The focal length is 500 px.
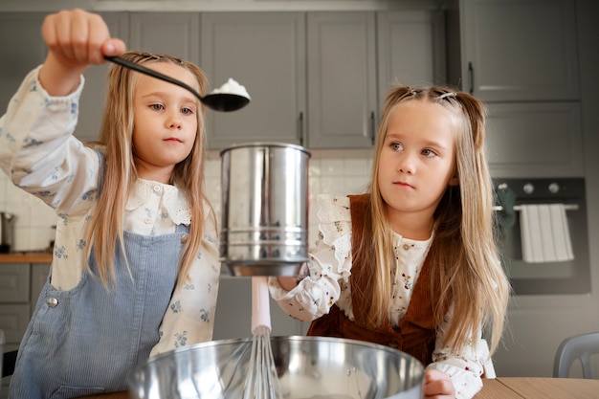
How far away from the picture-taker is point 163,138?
2.71 ft

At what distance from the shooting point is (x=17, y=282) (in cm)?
214

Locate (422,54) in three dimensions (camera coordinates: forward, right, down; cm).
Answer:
(241, 59, -70)

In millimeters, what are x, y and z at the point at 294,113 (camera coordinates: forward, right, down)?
(2381, -25, -407)

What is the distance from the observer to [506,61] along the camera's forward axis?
219 centimetres

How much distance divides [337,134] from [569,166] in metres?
1.01

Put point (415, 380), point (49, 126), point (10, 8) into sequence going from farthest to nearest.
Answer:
point (10, 8), point (49, 126), point (415, 380)

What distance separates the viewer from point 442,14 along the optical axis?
243cm

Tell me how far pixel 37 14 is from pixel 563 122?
245 centimetres

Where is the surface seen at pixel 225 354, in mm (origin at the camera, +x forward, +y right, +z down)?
(510, -75, 157)

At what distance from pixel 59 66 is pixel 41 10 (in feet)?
7.96

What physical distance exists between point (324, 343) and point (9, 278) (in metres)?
2.06

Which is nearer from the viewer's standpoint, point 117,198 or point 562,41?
point 117,198

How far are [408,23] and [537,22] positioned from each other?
0.57m

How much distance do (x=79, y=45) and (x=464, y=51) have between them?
2.05 metres

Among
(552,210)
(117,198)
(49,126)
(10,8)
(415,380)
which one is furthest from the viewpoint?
(10,8)

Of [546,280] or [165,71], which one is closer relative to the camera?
[165,71]

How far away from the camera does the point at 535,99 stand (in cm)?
216

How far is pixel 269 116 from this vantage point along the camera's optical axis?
2.38 metres

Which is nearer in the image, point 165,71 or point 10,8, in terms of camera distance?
point 165,71

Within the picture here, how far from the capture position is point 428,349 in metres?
0.91

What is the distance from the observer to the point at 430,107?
88cm

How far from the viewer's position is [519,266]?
81.3 inches
